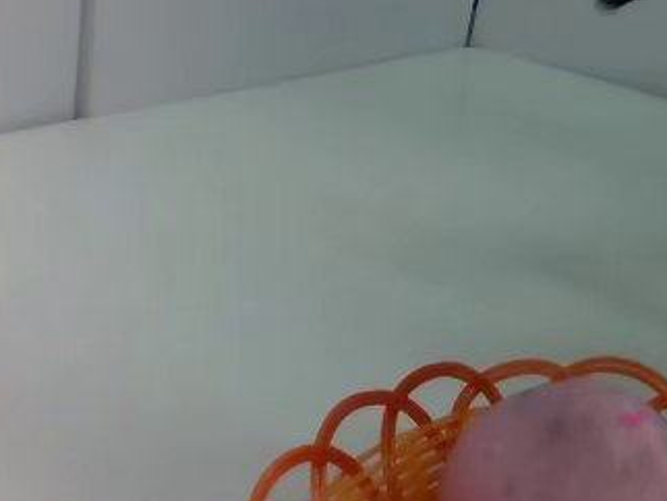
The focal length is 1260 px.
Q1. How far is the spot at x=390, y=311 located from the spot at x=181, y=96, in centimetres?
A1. 23.5 centimetres

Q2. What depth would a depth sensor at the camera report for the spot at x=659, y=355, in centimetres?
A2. 46.7 centimetres

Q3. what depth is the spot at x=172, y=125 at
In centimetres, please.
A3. 63.7 centimetres

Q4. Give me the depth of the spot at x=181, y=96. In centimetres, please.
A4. 65.7 centimetres

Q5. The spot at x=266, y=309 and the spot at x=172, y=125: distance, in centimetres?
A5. 20.6 centimetres

